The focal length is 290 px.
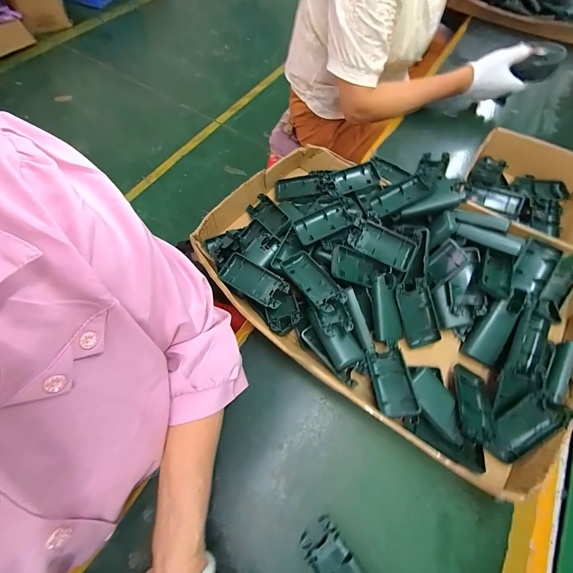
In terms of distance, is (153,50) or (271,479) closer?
(271,479)

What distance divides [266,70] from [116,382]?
83.30 inches

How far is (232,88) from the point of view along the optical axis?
5.775 ft

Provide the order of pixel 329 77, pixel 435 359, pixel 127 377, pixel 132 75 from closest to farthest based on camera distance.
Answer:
pixel 127 377
pixel 435 359
pixel 329 77
pixel 132 75

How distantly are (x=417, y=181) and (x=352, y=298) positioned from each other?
21.1 centimetres

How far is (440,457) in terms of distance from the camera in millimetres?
306

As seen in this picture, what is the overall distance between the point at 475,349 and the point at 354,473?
228mm

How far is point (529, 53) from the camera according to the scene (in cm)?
57.6

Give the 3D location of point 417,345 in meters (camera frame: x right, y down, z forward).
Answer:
(0.185, 0.083, 0.408)

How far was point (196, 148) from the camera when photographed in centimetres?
155.7

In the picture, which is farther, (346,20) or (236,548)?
(346,20)

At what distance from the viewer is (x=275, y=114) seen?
1.577m

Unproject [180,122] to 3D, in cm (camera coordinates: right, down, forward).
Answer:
(-60.2, -93.4, 164.6)

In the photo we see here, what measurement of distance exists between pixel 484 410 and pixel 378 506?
0.552 feet

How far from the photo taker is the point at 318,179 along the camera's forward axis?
518mm

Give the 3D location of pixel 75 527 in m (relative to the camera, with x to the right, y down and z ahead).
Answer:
(-0.172, 0.196, 0.236)

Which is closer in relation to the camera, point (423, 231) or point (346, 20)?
point (423, 231)

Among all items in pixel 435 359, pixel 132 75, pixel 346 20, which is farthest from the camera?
pixel 132 75

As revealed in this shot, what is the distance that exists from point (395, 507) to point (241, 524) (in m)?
0.172

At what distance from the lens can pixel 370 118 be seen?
2.127 ft

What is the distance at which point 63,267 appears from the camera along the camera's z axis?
18.3 centimetres

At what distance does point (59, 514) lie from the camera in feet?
0.709

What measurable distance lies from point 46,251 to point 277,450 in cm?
31.3
